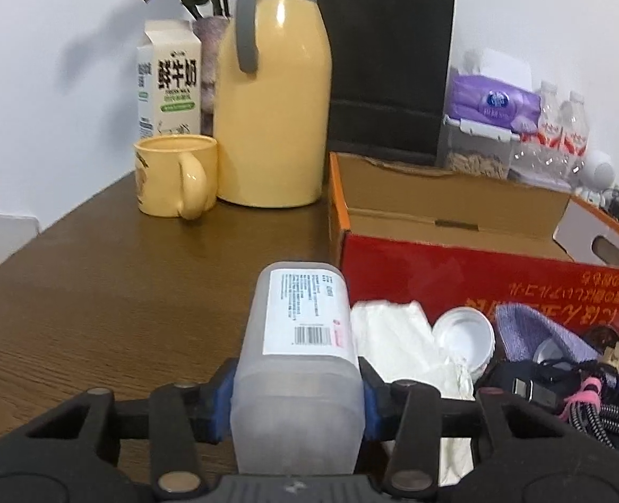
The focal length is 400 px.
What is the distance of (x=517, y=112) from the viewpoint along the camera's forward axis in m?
0.49

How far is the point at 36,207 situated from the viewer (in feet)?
2.51

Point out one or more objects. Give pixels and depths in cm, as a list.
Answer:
- wood-grain tabletop [87, 296]: 27.2 cm

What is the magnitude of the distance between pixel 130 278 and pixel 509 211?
1.435ft

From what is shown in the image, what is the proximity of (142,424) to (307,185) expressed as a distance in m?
0.41

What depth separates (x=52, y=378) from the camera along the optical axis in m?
0.19

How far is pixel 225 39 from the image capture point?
40.2 cm

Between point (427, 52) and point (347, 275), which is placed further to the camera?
point (427, 52)

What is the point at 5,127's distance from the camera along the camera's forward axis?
0.68 meters

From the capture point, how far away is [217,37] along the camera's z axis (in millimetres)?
489

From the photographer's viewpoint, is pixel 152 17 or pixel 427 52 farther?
pixel 152 17

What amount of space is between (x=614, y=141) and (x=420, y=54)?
1.612ft

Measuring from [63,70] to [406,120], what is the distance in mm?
668

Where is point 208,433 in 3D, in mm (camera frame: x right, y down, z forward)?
(-27, 49, 96)

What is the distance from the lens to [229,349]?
24.0 centimetres

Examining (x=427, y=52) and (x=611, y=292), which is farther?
(x=427, y=52)

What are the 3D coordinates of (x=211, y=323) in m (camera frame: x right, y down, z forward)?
(-0.067, 0.049, 0.263)

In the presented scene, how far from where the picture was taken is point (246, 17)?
342 millimetres
